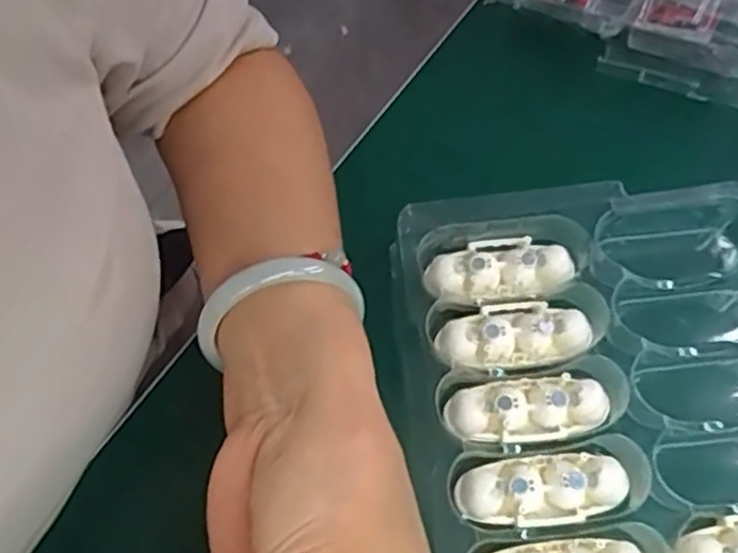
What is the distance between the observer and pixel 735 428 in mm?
300

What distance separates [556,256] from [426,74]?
223 mm

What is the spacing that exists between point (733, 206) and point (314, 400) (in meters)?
0.210

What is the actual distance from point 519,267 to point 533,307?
18mm

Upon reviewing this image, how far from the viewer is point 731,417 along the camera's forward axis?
11.82 inches

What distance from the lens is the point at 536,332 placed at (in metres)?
0.279

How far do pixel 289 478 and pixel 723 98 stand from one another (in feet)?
0.895

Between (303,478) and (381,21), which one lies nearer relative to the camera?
(303,478)

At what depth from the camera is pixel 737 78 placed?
328 mm

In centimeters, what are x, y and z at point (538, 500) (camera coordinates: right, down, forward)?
(6.3, 8.3, 25.4)

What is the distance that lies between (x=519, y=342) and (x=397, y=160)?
0.946 feet

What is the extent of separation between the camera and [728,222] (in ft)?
1.000

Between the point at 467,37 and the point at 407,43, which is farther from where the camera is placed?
the point at 407,43

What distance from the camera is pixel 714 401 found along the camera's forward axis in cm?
30.6

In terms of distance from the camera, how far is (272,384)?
22.0cm

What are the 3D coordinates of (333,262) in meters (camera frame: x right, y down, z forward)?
(-0.013, -0.005, 0.254)

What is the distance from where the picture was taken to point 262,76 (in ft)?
1.054

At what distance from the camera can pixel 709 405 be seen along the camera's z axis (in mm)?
307

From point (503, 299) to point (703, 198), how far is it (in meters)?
0.104

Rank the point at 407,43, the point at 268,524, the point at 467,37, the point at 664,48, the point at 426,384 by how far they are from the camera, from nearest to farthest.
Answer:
the point at 268,524 → the point at 426,384 → the point at 664,48 → the point at 467,37 → the point at 407,43

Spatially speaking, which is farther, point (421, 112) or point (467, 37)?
point (421, 112)

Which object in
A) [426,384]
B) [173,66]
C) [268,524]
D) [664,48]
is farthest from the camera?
[664,48]

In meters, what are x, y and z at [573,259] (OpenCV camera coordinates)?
(0.090, -0.008, 0.302)
